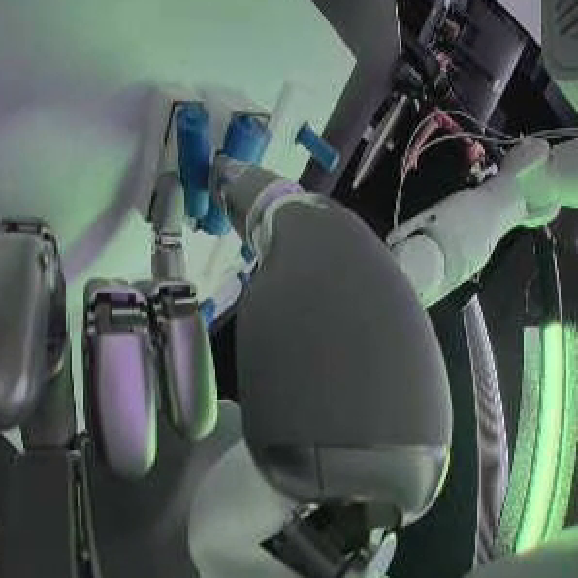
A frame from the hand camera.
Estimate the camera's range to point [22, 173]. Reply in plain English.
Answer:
I'd say 5.3 centimeters.
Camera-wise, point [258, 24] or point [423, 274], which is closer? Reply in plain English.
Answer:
Point [258, 24], by the look of it.
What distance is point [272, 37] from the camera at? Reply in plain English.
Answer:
Close to 12.8 centimeters.
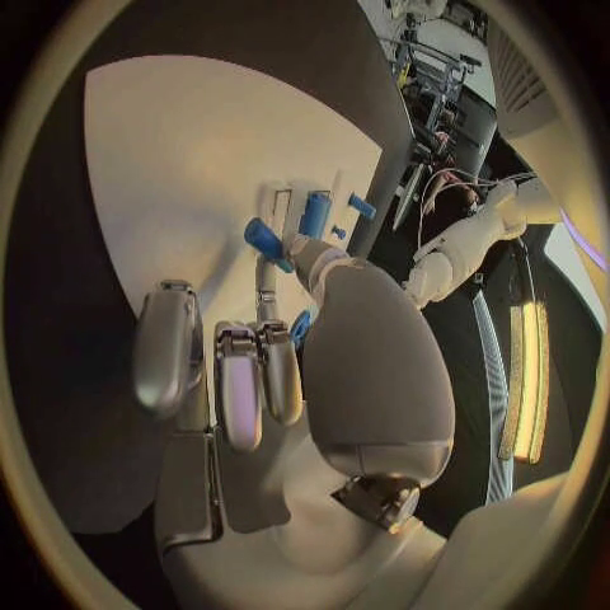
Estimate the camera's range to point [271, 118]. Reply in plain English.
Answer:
I'd say 9.0 centimeters.
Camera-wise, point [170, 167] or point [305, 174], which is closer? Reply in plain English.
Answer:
Point [170, 167], by the look of it.
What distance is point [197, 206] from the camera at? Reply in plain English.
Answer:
Close to 8.7 centimeters.
